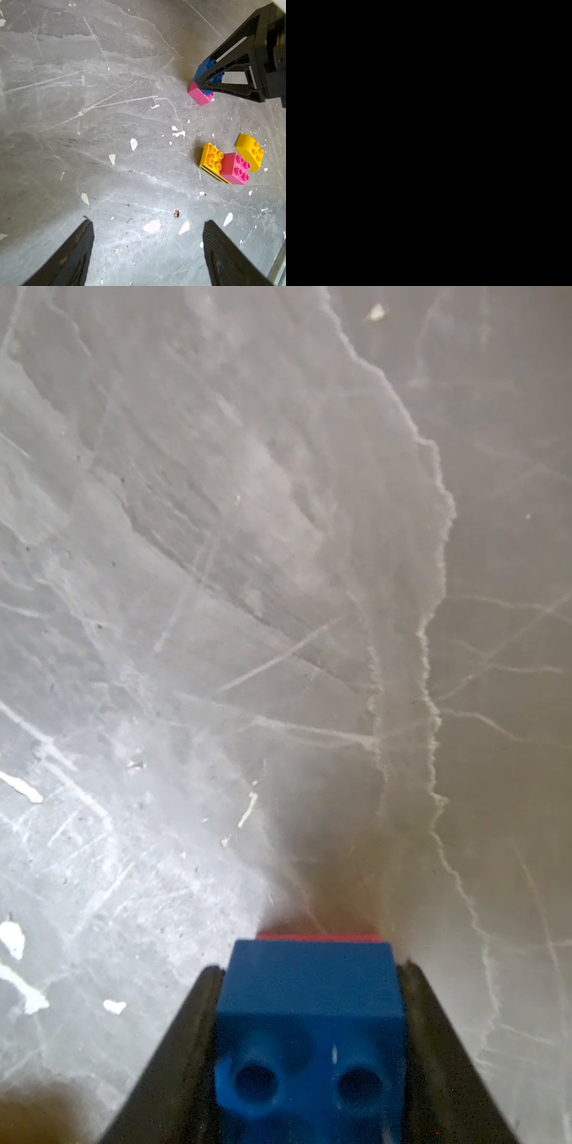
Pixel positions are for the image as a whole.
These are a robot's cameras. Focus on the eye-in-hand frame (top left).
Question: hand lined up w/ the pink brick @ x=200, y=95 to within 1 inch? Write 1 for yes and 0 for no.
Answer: 0

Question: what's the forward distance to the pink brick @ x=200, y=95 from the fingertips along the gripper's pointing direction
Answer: I'd say 17.4 centimeters.

